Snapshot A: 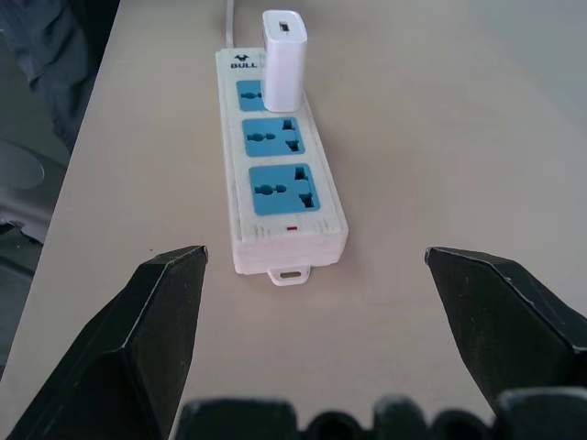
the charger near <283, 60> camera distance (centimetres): 20
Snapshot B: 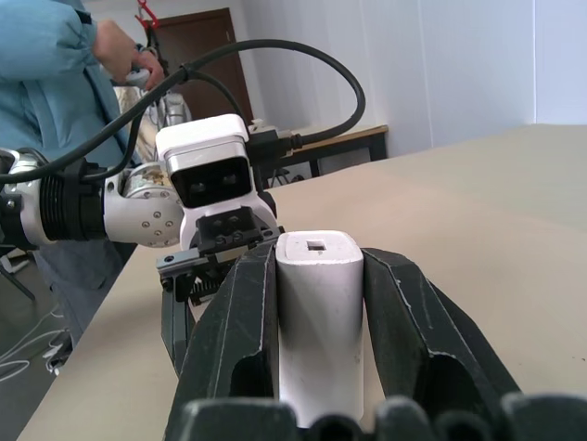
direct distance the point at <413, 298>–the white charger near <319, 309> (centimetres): 3
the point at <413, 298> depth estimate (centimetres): 7
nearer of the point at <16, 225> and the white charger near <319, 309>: white charger near <319, 309>
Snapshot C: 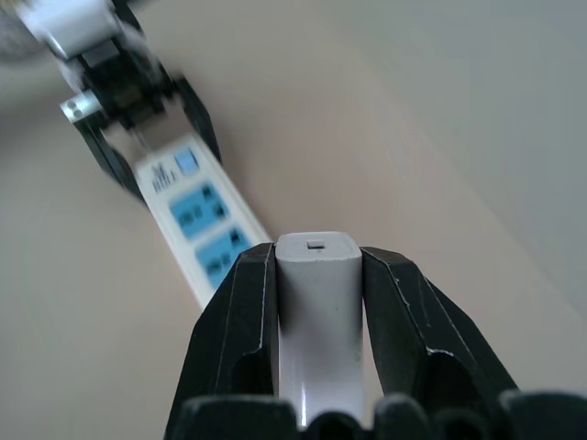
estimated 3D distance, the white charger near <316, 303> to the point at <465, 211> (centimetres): 25
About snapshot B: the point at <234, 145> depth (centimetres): 19
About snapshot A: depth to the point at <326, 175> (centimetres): 20
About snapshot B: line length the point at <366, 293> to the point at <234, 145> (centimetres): 13
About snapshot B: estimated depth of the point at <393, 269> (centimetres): 8
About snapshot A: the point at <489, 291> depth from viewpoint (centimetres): 8
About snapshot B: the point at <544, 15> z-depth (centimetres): 69
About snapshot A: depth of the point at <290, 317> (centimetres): 18
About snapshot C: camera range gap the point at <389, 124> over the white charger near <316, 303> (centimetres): 24
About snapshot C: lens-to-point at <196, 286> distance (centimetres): 23
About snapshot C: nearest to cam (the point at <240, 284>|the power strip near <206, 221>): point at <240, 284>
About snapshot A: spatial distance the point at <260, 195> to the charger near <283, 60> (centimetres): 8
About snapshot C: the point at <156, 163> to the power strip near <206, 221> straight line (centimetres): 6
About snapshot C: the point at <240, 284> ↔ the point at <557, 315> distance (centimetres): 29
